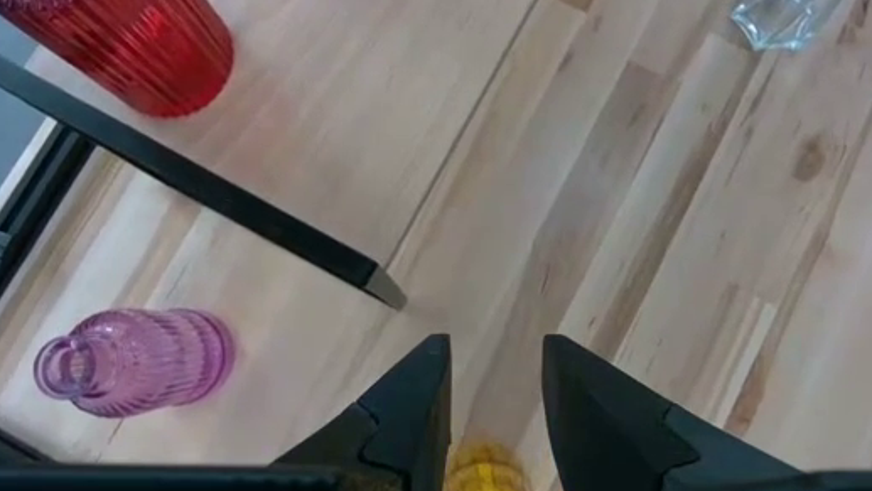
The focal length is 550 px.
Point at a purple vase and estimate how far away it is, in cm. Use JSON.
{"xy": [134, 361], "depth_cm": 28.7}
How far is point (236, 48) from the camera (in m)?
0.257
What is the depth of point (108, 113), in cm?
24.4
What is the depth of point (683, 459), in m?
0.060
